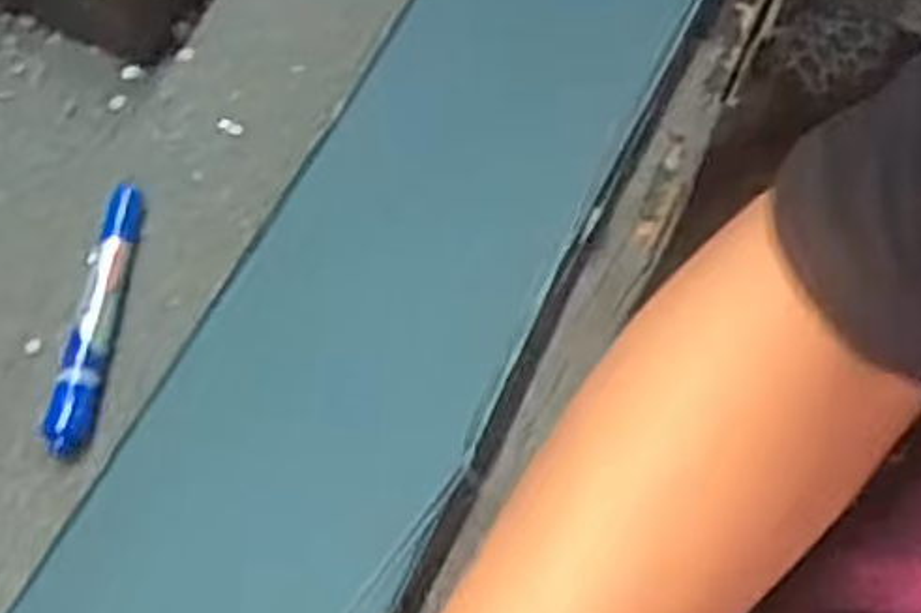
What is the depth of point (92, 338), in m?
0.583
